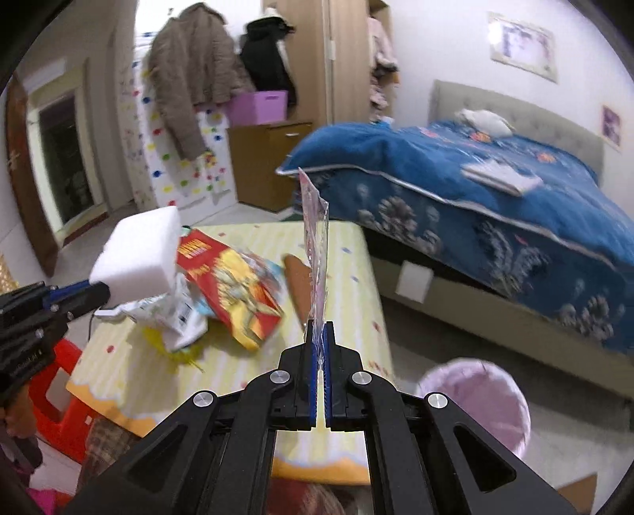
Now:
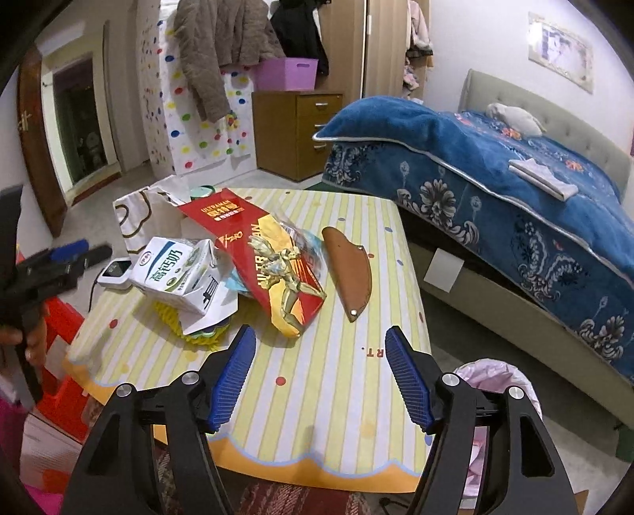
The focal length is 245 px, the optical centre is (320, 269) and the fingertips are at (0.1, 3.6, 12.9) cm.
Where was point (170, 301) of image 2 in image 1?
[155, 326]
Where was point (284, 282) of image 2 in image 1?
[244, 304]
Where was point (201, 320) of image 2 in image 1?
[179, 340]
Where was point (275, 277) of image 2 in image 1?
[236, 301]
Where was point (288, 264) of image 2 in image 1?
[247, 290]
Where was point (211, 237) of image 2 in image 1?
[183, 272]
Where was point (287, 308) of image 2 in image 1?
[246, 326]
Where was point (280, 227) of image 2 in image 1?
[241, 259]
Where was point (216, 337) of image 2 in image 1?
[192, 353]
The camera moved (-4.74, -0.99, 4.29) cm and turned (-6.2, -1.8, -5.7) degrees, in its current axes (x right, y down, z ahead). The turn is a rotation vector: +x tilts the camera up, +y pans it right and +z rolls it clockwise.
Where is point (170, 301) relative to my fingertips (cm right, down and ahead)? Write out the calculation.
In image 1: (155, 326)
Lens distortion: too large to triangulate
Depth ≈ 20.3 cm
Right of the camera ≈ -14.4 cm
Down from the camera ≈ 3.1 cm
Offset = (right, down, depth) − fingertips = (-14.4, 3.1, 20.3) − (0.1, 3.6, 12.9) = (-14.5, -0.5, 7.4) cm
Is that point where the fingertips would close? no
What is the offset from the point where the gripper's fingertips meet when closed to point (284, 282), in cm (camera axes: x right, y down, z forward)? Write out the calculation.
In image 1: (244, 304)
Lens distortion: too large to triangulate
Depth ≈ 24.0 cm
Right of the camera = (x − centre x) × depth ÷ focal length = (284 − 320) × 24.0 ÷ 245 = -3.5 cm
Down from the camera = (y − centre y) × depth ÷ focal length = (282 − 269) × 24.0 ÷ 245 = 1.3 cm
Offset = (right, down, depth) − fingertips = (-3.5, 1.3, 24.0) − (0.1, 3.6, 12.9) = (-3.6, -2.3, 11.1) cm
Is that point where the fingertips would close? no
